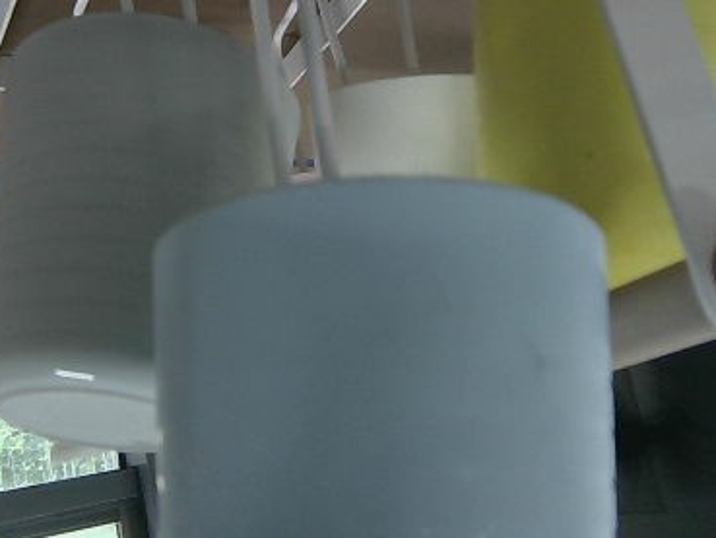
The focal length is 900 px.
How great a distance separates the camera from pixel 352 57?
0.406 meters

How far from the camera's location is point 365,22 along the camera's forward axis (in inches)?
14.87

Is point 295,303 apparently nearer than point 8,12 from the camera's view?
Yes

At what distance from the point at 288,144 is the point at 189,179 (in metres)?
0.036

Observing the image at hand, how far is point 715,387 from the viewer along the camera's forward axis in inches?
24.20

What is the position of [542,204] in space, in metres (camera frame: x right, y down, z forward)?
(0.024, -0.008, 0.117)

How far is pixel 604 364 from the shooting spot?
0.409 ft

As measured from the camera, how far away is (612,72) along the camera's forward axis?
0.609 ft

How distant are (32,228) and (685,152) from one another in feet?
0.410

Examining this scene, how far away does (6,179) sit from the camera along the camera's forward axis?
0.631ft

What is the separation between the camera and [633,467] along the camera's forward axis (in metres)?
0.723

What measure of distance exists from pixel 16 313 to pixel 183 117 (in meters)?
0.054

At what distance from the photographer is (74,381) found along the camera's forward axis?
6.79 inches

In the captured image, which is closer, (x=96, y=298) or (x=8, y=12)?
(x=96, y=298)

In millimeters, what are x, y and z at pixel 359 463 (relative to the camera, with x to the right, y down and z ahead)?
(0, 22, 104)

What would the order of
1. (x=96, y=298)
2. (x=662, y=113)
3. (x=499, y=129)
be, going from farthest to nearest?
(x=499, y=129) > (x=96, y=298) > (x=662, y=113)

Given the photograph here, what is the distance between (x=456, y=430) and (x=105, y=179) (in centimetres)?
10.6

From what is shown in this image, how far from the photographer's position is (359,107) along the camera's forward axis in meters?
0.244

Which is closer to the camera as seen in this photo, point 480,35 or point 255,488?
point 255,488

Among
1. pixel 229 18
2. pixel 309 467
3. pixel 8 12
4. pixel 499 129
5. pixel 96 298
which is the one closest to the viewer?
pixel 309 467

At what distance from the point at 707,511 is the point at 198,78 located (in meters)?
0.562

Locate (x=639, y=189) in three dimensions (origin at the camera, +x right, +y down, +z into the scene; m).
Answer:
(0.058, -0.017, 0.189)

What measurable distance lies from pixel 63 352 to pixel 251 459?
7.7cm
